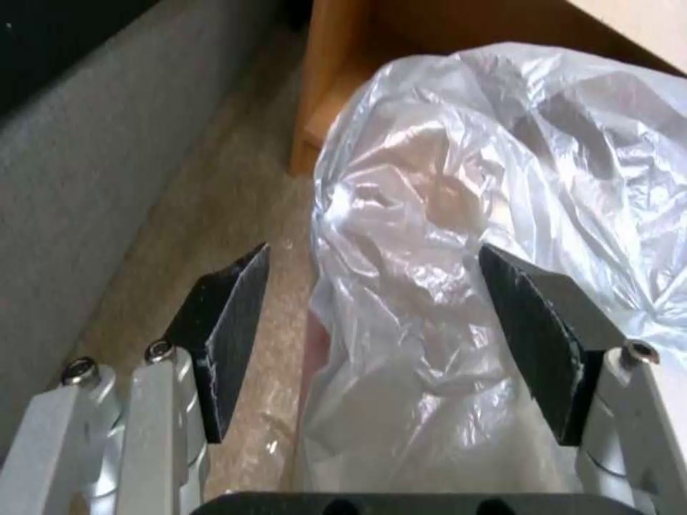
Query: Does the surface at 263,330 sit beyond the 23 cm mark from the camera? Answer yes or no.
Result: yes
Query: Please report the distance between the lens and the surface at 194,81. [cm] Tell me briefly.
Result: About 40.4 cm from the camera.
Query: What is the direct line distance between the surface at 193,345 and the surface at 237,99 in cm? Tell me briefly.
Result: About 48.6 cm apart.
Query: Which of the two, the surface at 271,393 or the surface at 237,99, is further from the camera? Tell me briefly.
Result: Farther: the surface at 237,99
